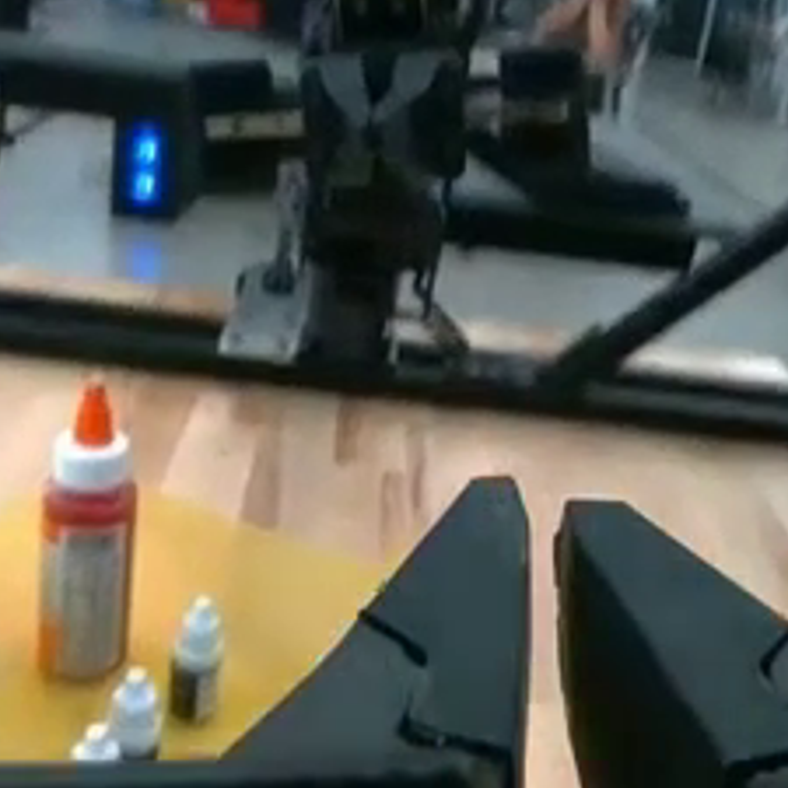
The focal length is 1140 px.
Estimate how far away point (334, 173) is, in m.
0.529
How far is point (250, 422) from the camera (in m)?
0.682
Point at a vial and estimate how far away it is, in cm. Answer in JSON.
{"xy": [197, 660], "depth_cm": 41.8}
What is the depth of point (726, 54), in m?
4.188
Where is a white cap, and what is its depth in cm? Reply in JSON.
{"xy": [134, 712], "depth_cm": 37.2}
